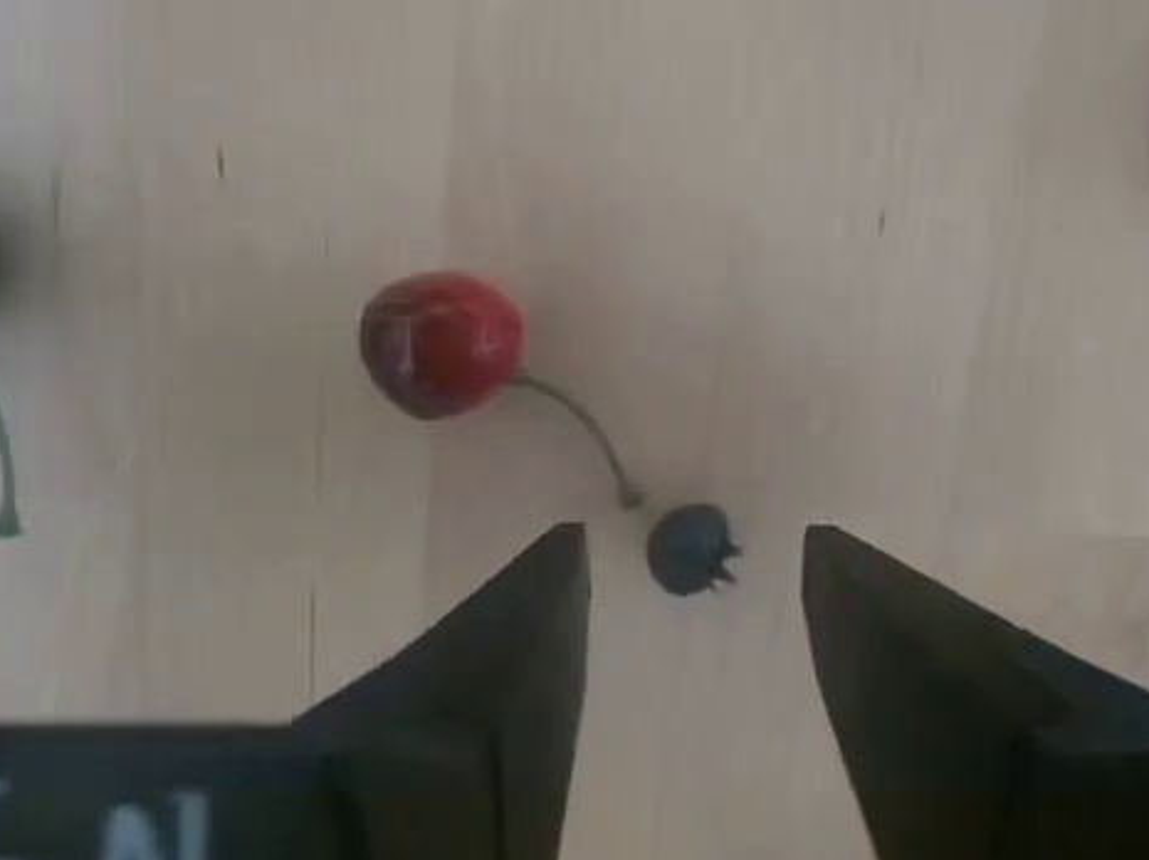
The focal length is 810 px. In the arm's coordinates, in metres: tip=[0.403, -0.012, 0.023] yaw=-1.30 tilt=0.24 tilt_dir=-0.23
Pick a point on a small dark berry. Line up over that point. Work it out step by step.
Small dark berry: pixel (688, 544)
Spot straight below the gripper: (645, 521)
Error right in the picture ≈ 0.006 m
Error up in the picture ≈ -0.004 m
Picture right, in the arm's axes = (cos(yaw), sin(yaw)) = (cos(-1.30), sin(-1.30)) = (0.267, -0.964)
Picture up, in the arm's axes = (-sin(yaw), cos(yaw)) = (0.964, 0.267)
Move = error right × picture right + error up × picture up = 0.006 × (0.267, -0.964) + (-0.004) × (0.964, 0.267) = (-0.002, -0.007) m
New position = tip + move = (0.403, -0.012) + (-0.002, -0.007) = (0.401, -0.019) m
Distance to move = √((-0.002)² + (-0.007)²) = 0.007 m
Lined up before moving (within 0.02 m)? 0.007 < 0.02, so yes
